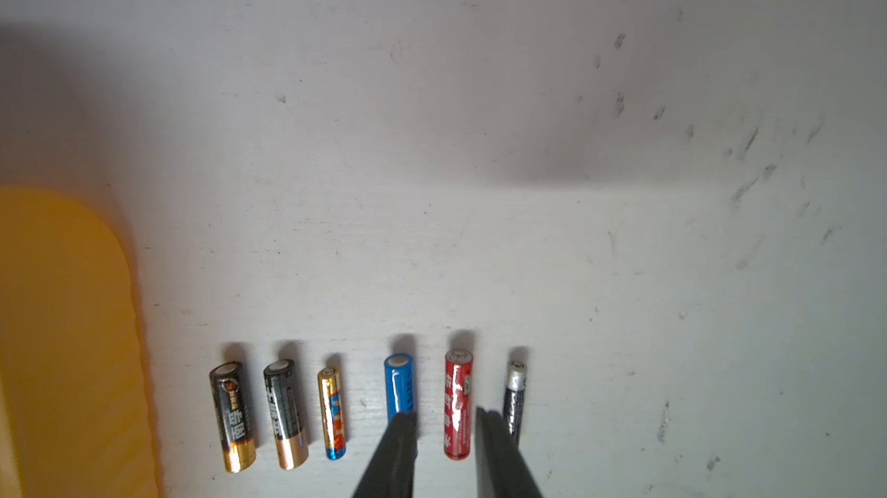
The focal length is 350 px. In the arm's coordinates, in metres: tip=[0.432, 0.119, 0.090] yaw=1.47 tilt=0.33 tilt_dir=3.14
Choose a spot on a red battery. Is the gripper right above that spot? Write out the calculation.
Red battery: at (457, 385)
Where the gripper would land: (446, 320)
Gap right in the picture ≈ 0.005 m
Gap up in the picture ≈ -0.024 m
Picture right, in the arm's axes = (cos(yaw), sin(yaw)) = (cos(1.47), sin(1.47)) = (0.101, 0.995)
Picture up, in the arm's axes = (-sin(yaw), cos(yaw)) = (-0.995, 0.101)
Move = gap right × picture right + gap up × picture up = 0.005 × (0.101, 0.995) + (-0.024) × (-0.995, 0.101) = (0.024, 0.003) m
New position = tip + move = (0.432, 0.119) + (0.024, 0.003) = (0.456, 0.122) m
Distance to move = √(0.024² + 0.003²) = 0.024 m
Lined up (within 0.02 m)? 0.024 ≥ 0.02, so no
